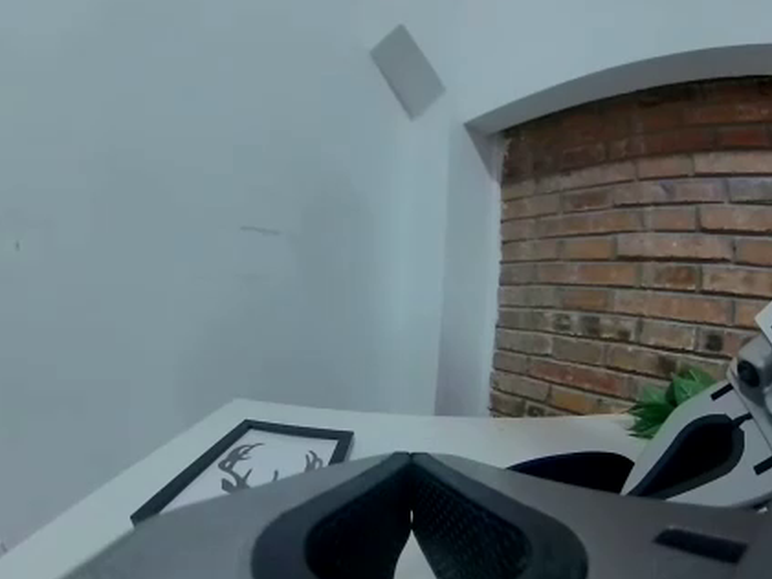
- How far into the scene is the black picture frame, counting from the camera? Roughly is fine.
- approximately 0.32 m
